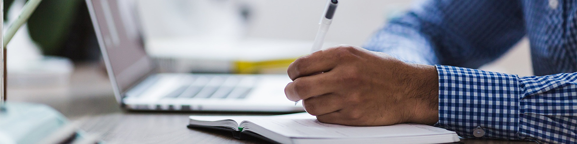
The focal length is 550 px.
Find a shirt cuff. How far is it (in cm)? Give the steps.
Pixel: (478, 102)
Opposite edges: (438, 87), (518, 118)
Span in pixels = sqrt((518 - 438)^2 + (118 - 87)^2) = 86 px
Real span ≈ 6.8 cm
Distance from the camera = focal length * real span / span in pixels = 550 * 6.8 / 86 = 43.5 cm
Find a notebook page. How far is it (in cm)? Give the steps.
Pixel: (339, 129)
Opposite edges: (242, 126), (453, 132)
Span in pixels = sqrt((453 - 242)^2 + (132 - 126)^2) = 211 px
Real span ≈ 15.5 cm
Distance from the camera = focal length * real span / span in pixels = 550 * 15.5 / 211 = 40.4 cm
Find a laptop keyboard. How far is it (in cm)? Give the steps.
Pixel: (215, 87)
Opposite edges: (164, 96), (256, 82)
Span in pixels = sqrt((256 - 164)^2 + (96 - 82)^2) = 93 px
Real span ≈ 10.8 cm
Distance from the camera = focal length * real span / span in pixels = 550 * 10.8 / 93 = 63.9 cm
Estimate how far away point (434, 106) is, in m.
0.44
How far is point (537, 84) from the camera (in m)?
0.44
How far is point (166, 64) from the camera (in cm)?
84.1
